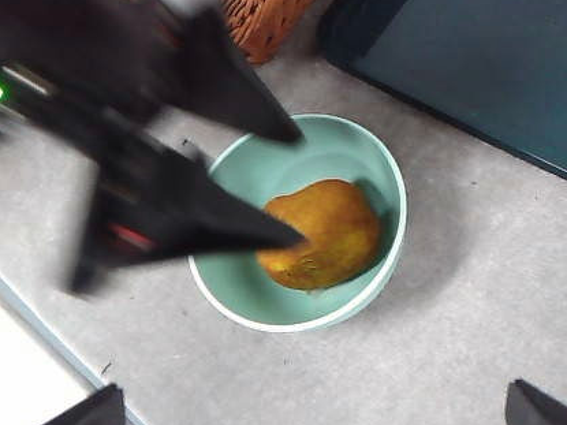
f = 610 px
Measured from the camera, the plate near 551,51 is 358 mm away.
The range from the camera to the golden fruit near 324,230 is 318 mm.
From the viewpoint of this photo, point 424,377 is 315 mm away.
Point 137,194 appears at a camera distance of 222 mm.
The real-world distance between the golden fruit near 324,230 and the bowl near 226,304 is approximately 65 mm.
